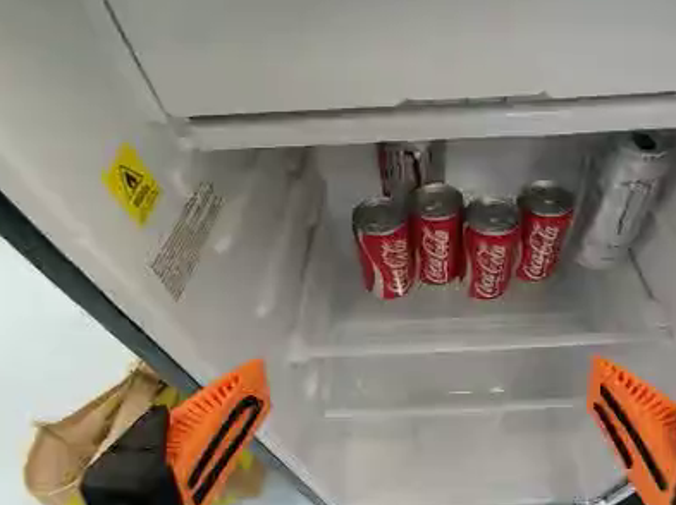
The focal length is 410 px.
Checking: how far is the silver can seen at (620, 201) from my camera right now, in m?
0.349 meters.
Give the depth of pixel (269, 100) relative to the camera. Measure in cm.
Close to 23.1 centimeters.
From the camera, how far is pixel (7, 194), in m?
0.183 meters.
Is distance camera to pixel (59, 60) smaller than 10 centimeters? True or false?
False.
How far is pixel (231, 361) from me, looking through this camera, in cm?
It's about 32.0 centimeters away.
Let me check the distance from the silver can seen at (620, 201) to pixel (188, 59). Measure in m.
About 0.362 meters apart.
